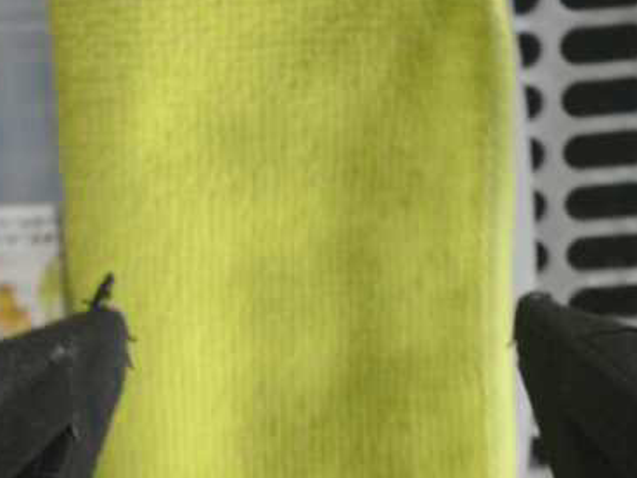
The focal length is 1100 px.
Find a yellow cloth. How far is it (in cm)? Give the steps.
Position in the image: (295, 269)
Opposite edges: (67, 284), (511, 277)
Size in pixels = sqrt((511 - 67)^2 + (284 - 277)^2) = 444 px
Physical size: about 8.4 cm
Depth = focal length * physical size / size in pixels = 1100 * 8.4 / 444 = 20.8 cm
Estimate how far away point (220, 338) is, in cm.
20.9
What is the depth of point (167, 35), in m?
0.201
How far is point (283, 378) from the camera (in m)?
0.211
